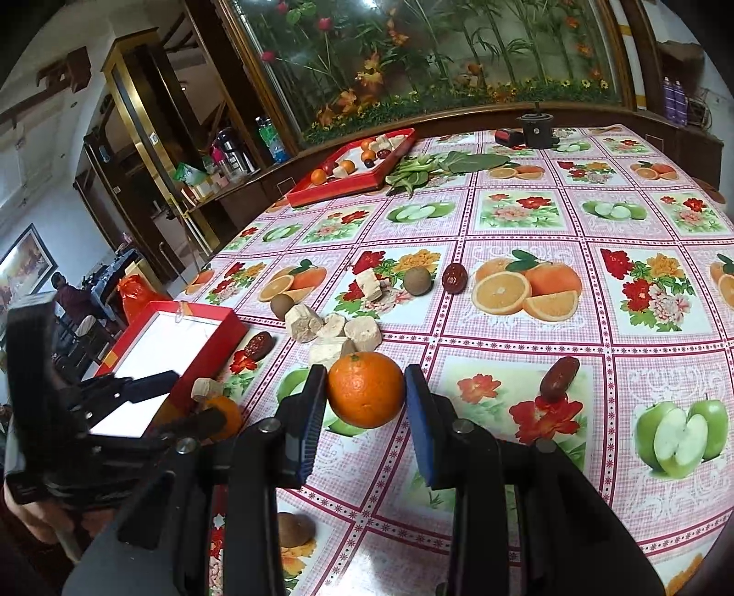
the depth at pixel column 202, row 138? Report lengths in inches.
about 68.4 in
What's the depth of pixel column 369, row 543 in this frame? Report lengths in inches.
about 4.0 in
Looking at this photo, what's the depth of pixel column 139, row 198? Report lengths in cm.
about 267.3 cm
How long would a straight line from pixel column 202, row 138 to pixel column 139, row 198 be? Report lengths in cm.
about 191.8 cm
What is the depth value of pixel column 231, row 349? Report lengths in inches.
about 10.2 in
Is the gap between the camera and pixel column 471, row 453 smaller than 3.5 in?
yes
